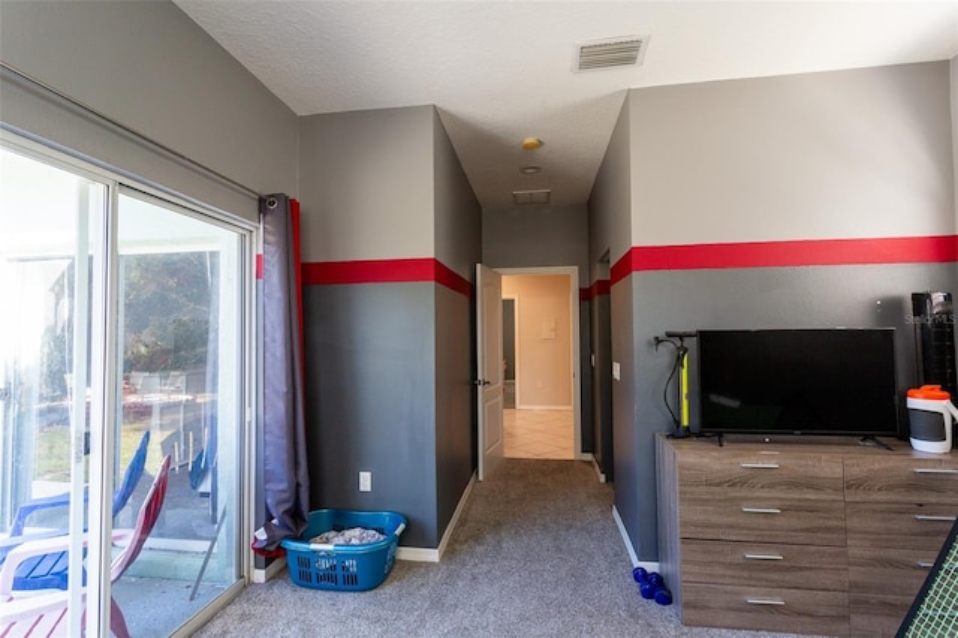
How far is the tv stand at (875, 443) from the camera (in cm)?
200.0
